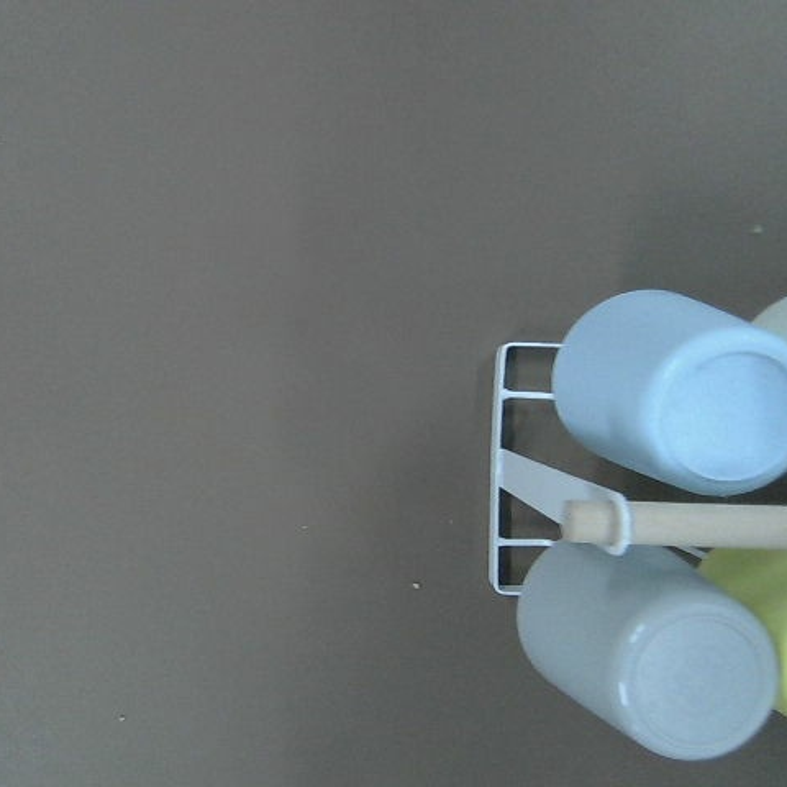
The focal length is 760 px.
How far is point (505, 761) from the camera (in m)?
0.410
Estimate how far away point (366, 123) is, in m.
0.407
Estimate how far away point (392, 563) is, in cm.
41.1
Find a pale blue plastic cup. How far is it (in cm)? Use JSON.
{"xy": [681, 392], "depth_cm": 24.9}
